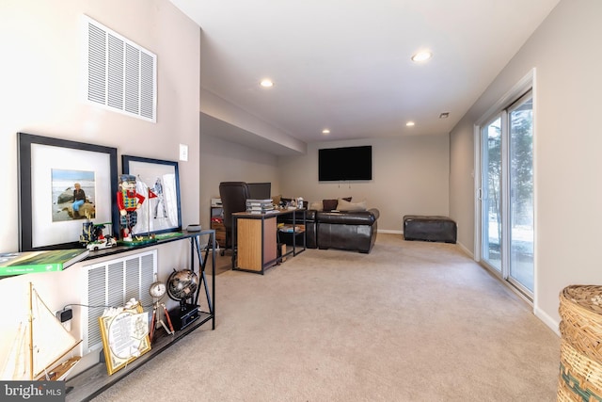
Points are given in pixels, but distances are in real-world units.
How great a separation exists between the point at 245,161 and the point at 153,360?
15.9ft

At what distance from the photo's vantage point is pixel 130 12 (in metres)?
1.50

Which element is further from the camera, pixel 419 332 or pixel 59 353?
pixel 419 332

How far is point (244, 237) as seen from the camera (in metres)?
3.28

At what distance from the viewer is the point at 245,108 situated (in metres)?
4.13

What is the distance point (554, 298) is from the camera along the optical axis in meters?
1.85

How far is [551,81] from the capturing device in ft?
6.07

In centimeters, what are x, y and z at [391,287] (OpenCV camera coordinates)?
(100, 95, 268)

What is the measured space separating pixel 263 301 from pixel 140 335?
113cm

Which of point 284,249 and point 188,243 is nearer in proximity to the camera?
point 188,243

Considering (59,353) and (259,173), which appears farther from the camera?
(259,173)

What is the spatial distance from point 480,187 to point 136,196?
4228 mm

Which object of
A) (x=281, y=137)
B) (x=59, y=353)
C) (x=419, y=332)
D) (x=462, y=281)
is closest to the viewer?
(x=59, y=353)

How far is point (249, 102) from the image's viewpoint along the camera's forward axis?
382 centimetres

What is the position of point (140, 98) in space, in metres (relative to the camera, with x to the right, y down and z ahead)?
(-1.01, -0.65, 1.54)

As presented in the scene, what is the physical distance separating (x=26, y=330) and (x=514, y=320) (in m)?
3.06

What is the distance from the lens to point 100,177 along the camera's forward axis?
1.33 meters

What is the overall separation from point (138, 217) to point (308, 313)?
1.50 m

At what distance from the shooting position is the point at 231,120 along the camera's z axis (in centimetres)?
394

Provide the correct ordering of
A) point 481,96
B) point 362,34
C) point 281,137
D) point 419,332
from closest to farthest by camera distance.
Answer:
point 419,332 < point 362,34 < point 481,96 < point 281,137

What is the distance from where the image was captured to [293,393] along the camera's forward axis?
124cm

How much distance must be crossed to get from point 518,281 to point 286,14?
3.48 metres

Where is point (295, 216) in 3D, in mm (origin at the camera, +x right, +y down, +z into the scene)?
(-94, 273, 4422)
